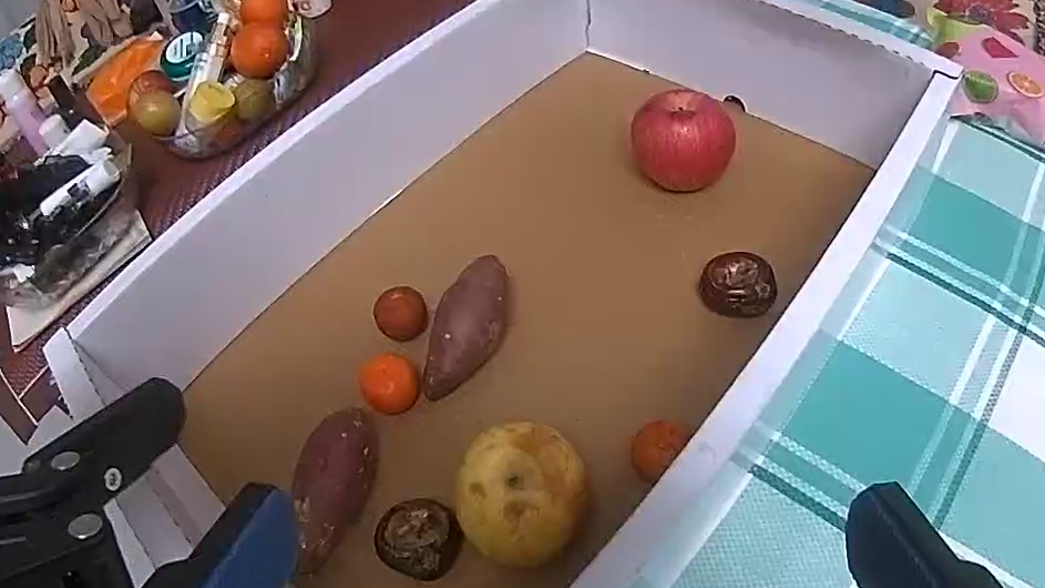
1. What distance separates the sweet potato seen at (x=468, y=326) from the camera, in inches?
14.5 in
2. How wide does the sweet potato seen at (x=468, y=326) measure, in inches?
1.6 in
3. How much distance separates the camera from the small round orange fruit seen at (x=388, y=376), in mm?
363 mm
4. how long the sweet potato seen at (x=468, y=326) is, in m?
0.084 m
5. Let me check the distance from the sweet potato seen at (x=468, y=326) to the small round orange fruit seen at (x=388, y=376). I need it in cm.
5.2 cm
